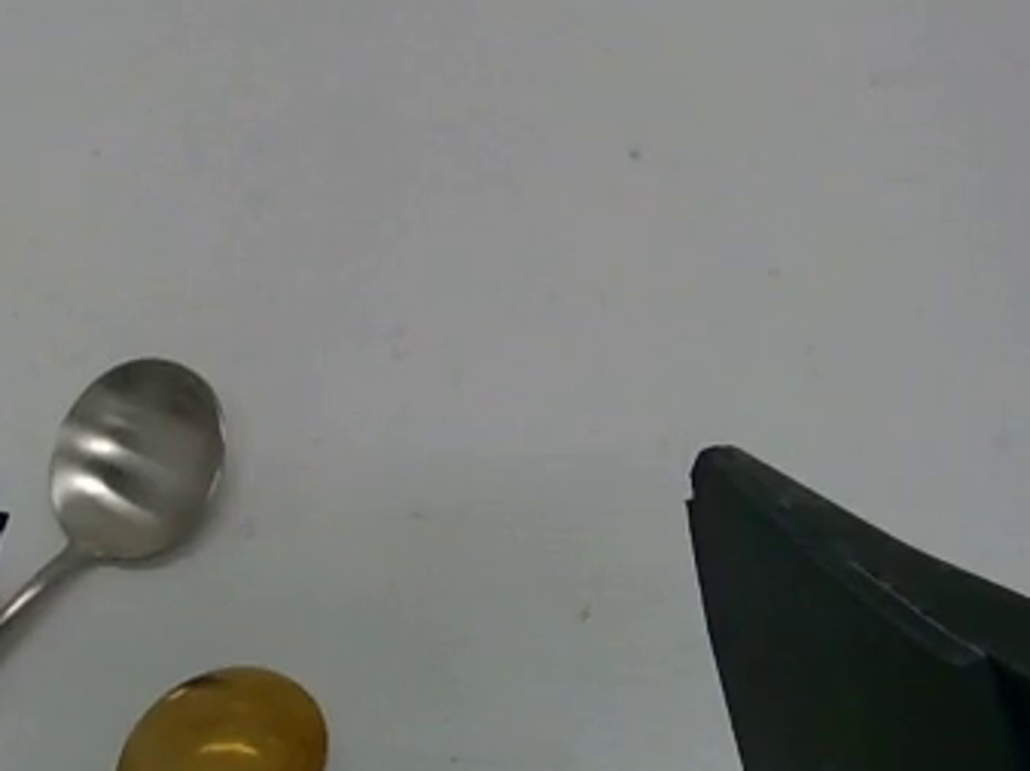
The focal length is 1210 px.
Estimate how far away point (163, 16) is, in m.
0.441
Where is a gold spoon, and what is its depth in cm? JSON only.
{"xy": [217, 757], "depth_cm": 26.0}
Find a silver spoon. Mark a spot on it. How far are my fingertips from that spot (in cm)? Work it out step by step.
Where the fingertips would meet: pixel (341, 481), depth: about 14.9 cm
Silver spoon: pixel (141, 449), depth: about 29.4 cm
Ahead = object depth - fingertip depth = 29.4 - 14.9 = 14.5 cm
Right of the fingertips: about -5.4 cm
Down from the fingertips: about 1.1 cm
Total distance = sqrt(ahead^2 + right^2 + down^2) = sqrt(14.5^2 + (-5.4)^2 + 1.1^2) = 15.5 cm
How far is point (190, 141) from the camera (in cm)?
39.5
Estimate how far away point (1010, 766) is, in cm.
7.3
